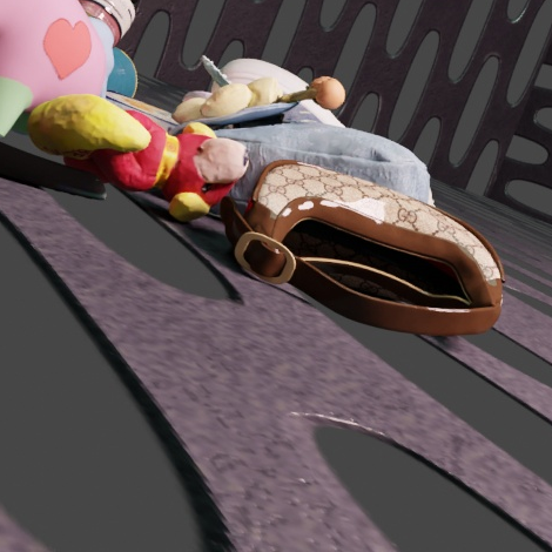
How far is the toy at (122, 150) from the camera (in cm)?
68.0
